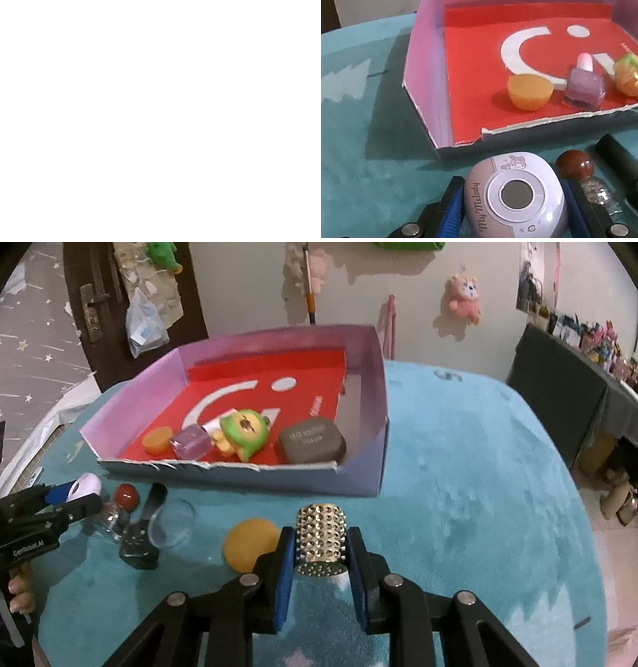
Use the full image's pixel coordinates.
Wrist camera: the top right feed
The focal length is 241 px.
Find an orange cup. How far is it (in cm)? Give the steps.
Position in the image: (529, 92)
Edges: (507, 92), (552, 92)
Span in the image = 552 - 507 = 45 px
Real span ≈ 3.6 cm
Depth = focal length × real span / span in the image = 241 × 3.6 / 45 = 19.3 cm
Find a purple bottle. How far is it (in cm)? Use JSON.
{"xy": [584, 86], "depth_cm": 19.5}
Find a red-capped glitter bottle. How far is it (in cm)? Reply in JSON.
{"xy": [579, 171], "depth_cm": 13.9}
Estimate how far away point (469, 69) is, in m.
0.234
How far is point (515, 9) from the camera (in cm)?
29.8
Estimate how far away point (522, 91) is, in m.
0.186
